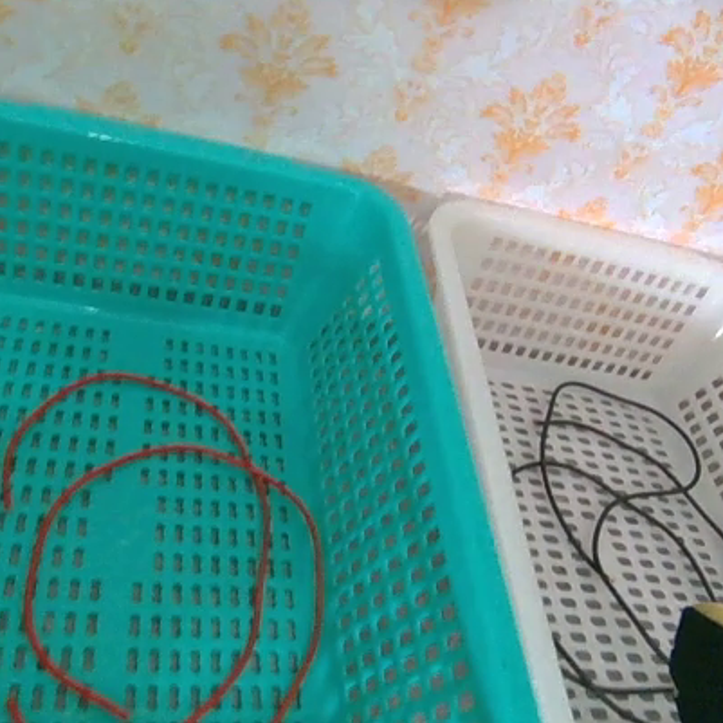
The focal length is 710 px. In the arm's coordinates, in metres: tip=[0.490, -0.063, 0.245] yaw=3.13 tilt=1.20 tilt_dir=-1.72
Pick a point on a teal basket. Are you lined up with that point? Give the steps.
Teal basket: at (402, 417)
Going straight down, the gripper lands: below the image
Gap right in the image ≈ 0.088 m
Gap up in the image ≈ 0.166 m
Image right, in the arm's axes = (cos(yaw), sin(yaw)) = (cos(3.13), sin(3.13)) = (-1.000, 0.012)
Image up, in the arm's axes = (-sin(yaw), cos(yaw)) = (-0.012, -1.000)
Move = gap right · image right + gap up · image up = 0.088 · (-1.000, 0.012) + 0.166 · (-0.012, -1.000) = (-0.090, -0.165) m
New position = tip + move = (0.490, -0.063) + (-0.090, -0.165) = (0.400, -0.228) m
Length of the move = √((-0.090)² + (-0.165)²) = 0.188 m
Lined up (within 0.02 m)? 0.188 ≥ 0.02, so no
